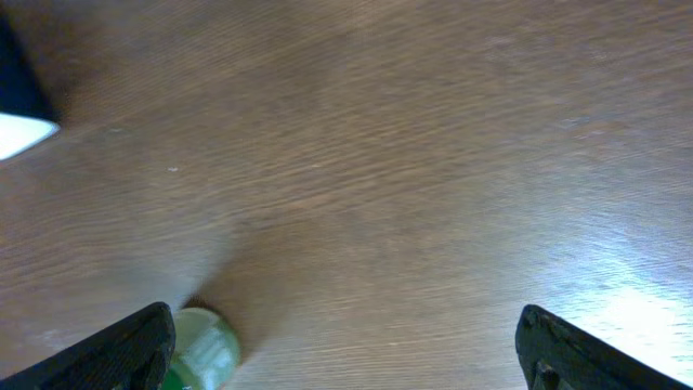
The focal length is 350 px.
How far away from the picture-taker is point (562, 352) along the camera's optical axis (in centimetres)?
7.5

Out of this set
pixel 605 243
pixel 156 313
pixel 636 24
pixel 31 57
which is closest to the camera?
pixel 156 313

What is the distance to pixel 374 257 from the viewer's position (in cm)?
23.3

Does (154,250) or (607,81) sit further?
(154,250)

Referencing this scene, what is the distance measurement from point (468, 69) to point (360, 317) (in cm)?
17.3

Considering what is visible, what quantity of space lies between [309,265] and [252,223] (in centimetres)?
5.0

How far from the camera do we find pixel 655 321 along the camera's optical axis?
0.659 feet

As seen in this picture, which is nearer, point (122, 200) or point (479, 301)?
point (479, 301)

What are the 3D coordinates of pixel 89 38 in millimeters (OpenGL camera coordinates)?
(-181, 111, -248)

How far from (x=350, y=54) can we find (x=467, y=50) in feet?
0.218

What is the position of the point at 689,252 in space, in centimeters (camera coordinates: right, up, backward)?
(18.8, -3.2, -19.0)

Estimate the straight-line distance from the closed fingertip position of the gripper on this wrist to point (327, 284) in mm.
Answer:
153

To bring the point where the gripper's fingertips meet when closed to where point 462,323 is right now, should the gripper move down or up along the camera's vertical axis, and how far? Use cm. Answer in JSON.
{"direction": "down", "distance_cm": 5.0}

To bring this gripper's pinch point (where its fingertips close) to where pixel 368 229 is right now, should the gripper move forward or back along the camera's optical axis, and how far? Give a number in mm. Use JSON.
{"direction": "forward", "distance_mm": 135}

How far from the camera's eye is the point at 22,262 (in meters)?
0.312

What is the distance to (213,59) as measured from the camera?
23.0 centimetres

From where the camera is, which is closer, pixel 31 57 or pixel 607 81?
pixel 607 81

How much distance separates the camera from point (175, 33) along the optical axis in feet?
0.762

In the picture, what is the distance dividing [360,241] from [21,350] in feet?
1.184

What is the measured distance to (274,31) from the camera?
8.54 inches

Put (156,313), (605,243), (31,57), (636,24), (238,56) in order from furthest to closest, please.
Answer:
(31,57), (238,56), (605,243), (636,24), (156,313)

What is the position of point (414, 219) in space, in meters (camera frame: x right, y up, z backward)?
(0.044, -0.016, -0.221)

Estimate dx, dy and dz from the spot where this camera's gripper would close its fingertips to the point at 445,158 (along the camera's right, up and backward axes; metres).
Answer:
(0.061, 0.056, -0.115)

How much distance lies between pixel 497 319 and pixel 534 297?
0.086 feet

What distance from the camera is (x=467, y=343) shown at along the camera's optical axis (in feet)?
0.756

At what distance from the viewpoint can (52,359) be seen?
64 millimetres

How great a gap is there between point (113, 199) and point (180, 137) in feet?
0.273
